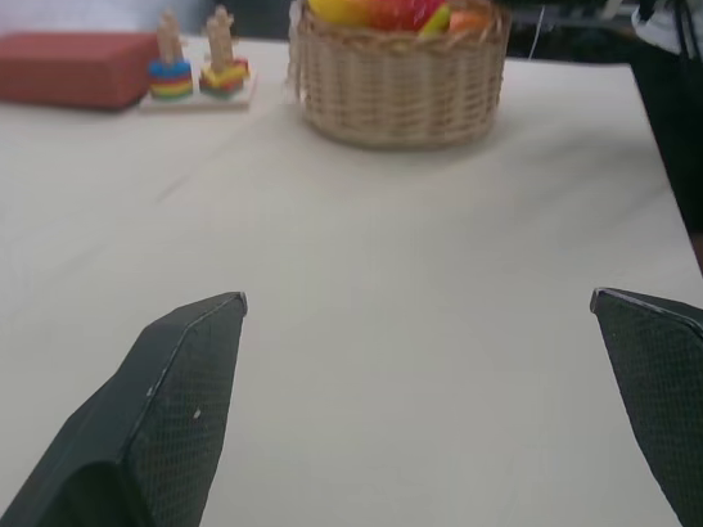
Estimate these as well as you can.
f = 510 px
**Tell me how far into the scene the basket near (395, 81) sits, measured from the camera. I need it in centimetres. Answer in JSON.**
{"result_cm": 41.6}

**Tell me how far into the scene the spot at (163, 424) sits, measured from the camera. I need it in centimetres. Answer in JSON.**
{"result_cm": 6.4}

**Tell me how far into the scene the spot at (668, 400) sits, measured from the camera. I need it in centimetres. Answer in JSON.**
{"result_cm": 7.6}

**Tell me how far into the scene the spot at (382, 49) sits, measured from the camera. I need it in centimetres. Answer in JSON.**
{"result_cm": 40.1}

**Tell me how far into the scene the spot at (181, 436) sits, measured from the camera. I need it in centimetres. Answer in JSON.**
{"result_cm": 6.9}

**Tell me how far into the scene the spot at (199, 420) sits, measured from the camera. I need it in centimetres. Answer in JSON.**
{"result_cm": 7.5}

